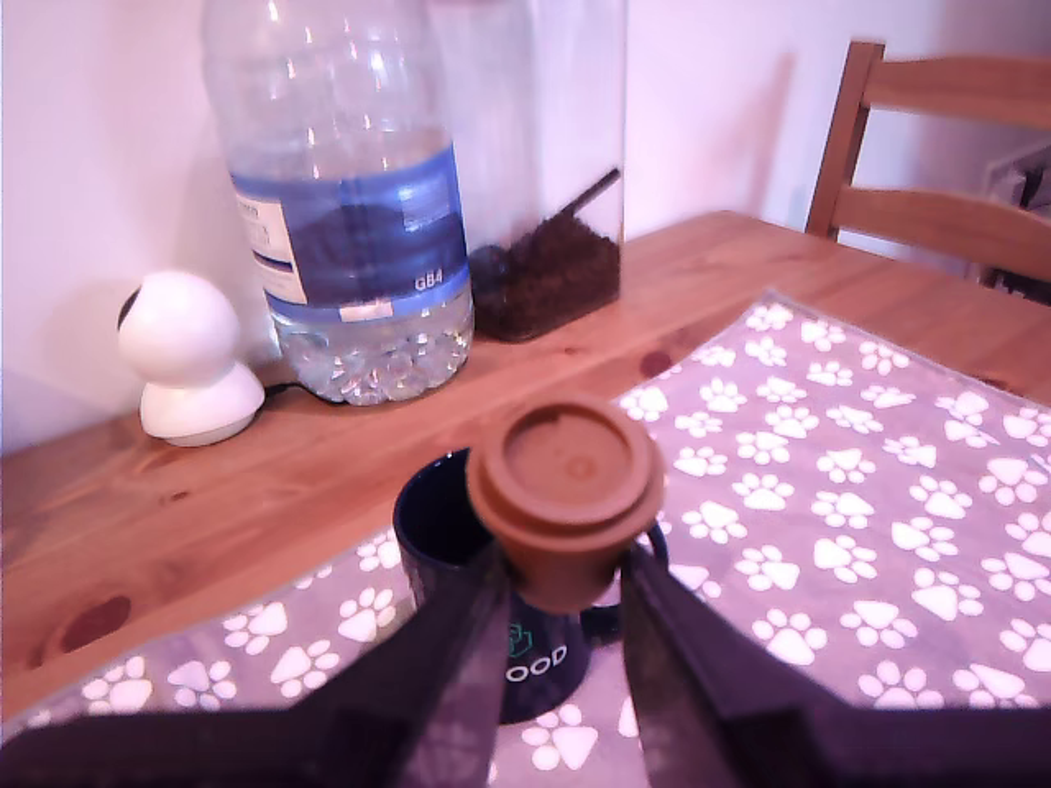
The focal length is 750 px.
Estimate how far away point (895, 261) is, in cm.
71.8
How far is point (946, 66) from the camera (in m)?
0.70
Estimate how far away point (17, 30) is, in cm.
44.7
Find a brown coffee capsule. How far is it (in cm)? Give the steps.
Location: (567, 475)
Edge pixels: (496, 538), (659, 453)
Span in pixels = sqrt((659 - 496)^2 + (538 - 453)^2) = 184 px
Actual span ≈ 2.7 cm
Depth = focal length * actual span / span in pixels = 750 * 2.7 / 184 = 11.0 cm
